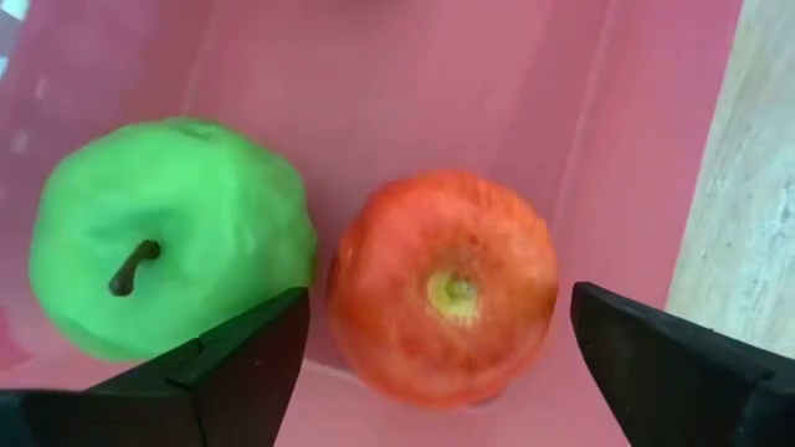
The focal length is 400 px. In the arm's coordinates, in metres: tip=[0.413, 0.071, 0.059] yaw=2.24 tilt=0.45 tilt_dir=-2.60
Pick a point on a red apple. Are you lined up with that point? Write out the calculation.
Red apple: pixel (441, 286)
Spot straight below the gripper: (438, 298)
Error right in the image ≈ 0.000 m
Error up in the image ≈ 0.004 m
Image right, in the arm's axes = (cos(yaw), sin(yaw)) = (cos(2.24), sin(2.24)) = (-0.620, 0.784)
Image up, in the arm's axes = (-sin(yaw), cos(yaw)) = (-0.784, -0.620)
Move = error right * image right + error up * image up = 0.000 * (-0.620, 0.784) + 0.004 * (-0.784, -0.620) = (-0.003, -0.002) m
New position = tip + move = (0.413, 0.071) + (-0.003, -0.002) = (0.410, 0.069) m
Distance to move = sqrt((-0.003)^2 + (-0.002)^2) = 0.004 m
Lined up (within 0.02 m)? 0.004 < 0.02, so yes
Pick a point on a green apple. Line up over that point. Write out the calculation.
Green apple: pixel (175, 236)
Spot straight below the gripper: (438, 298)
Error right in the image ≈ -0.065 m
Error up in the image ≈ 0.017 m
Image right, in the arm's axes = (cos(yaw), sin(yaw)) = (cos(2.24), sin(2.24)) = (-0.620, 0.784)
Image up, in the arm's axes = (-sin(yaw), cos(yaw)) = (-0.784, -0.620)
Move = error right * image right + error up * image up = -0.065 * (-0.620, 0.784) + 0.017 * (-0.784, -0.620) = (0.027, -0.062) m
New position = tip + move = (0.413, 0.071) + (0.027, -0.062) = (0.440, 0.009) m
Distance to move = sqrt(0.027^2 + (-0.062)^2) = 0.068 m
Lined up already (within 0.02 m)? 0.068 >= 0.02, so no
